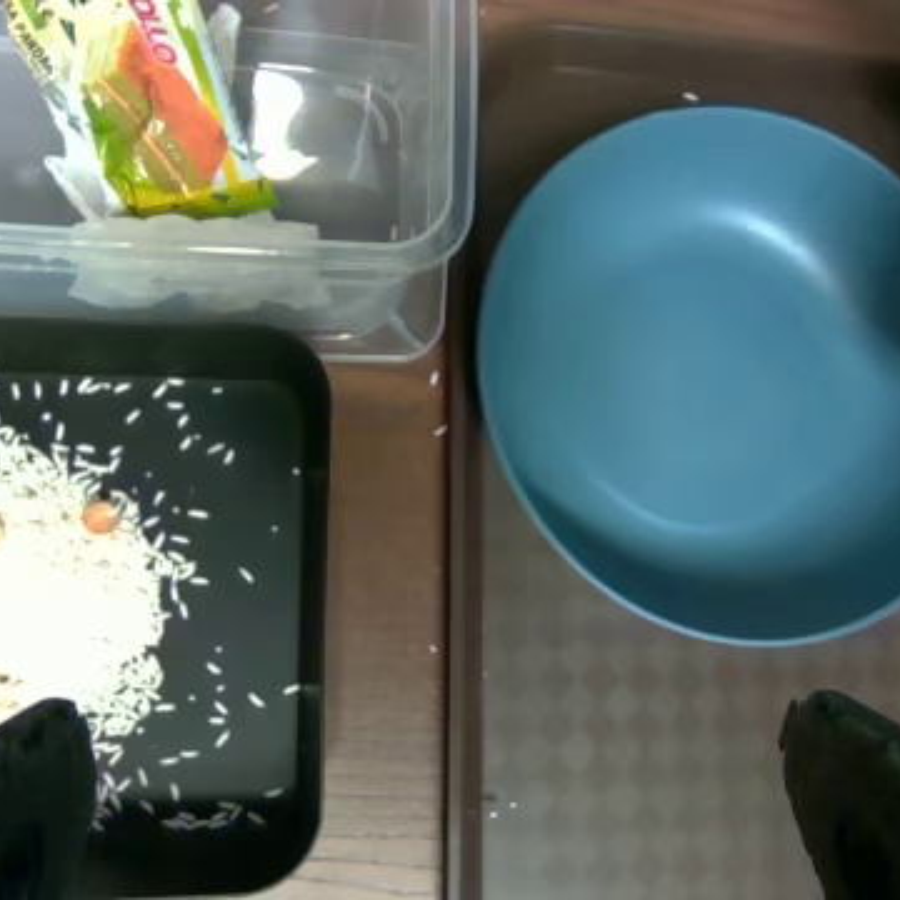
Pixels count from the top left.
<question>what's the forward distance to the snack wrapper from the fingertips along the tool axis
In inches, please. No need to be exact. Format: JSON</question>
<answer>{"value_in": 8}</answer>
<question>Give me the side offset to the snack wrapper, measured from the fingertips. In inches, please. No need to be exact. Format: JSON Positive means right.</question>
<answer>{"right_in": -4}</answer>
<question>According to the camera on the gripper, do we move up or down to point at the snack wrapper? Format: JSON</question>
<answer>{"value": "up"}</answer>
